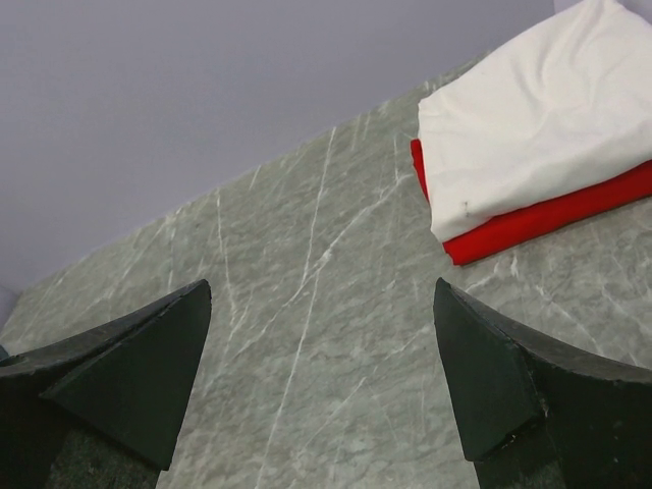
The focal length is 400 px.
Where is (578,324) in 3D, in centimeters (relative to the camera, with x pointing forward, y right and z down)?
(31.6, 19.4, 6.5)

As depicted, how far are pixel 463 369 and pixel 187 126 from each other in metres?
0.65

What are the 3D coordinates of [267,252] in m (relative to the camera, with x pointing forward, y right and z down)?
(0.553, -0.092, 0.012)

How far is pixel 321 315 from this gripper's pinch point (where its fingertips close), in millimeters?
300

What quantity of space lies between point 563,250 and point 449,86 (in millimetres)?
235

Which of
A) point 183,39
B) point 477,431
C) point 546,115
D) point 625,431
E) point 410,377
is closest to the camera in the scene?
point 625,431

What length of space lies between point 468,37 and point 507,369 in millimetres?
626

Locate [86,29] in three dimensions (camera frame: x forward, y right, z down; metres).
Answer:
(0.540, -0.339, -0.292)

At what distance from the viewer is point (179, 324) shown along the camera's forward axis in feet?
0.39

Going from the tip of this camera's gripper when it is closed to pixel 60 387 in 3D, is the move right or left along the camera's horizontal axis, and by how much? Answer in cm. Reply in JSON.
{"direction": "left", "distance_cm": 4.2}

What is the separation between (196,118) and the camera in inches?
25.44

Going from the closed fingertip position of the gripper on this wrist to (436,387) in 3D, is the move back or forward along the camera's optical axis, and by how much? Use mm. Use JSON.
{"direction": "forward", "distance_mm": 189}

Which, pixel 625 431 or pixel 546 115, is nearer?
pixel 625 431

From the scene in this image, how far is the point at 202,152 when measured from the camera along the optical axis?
69.1 centimetres

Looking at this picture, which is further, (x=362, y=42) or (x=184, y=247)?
(x=184, y=247)

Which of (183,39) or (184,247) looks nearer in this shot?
(183,39)

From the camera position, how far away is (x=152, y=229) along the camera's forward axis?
75.7cm

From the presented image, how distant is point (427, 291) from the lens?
39.8 cm

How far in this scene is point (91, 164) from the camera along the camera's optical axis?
27.14 inches

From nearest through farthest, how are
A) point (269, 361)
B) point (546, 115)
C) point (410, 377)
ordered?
point (410, 377)
point (546, 115)
point (269, 361)

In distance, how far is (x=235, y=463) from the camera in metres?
0.38

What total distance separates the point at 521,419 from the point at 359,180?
1.609 ft

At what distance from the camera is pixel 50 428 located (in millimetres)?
67

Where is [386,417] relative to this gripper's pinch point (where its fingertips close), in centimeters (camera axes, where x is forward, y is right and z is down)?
(19.4, 5.0, 13.1)

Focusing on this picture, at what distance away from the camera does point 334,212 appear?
1.762 feet

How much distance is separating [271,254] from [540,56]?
38.8cm

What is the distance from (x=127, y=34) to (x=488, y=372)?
643 millimetres
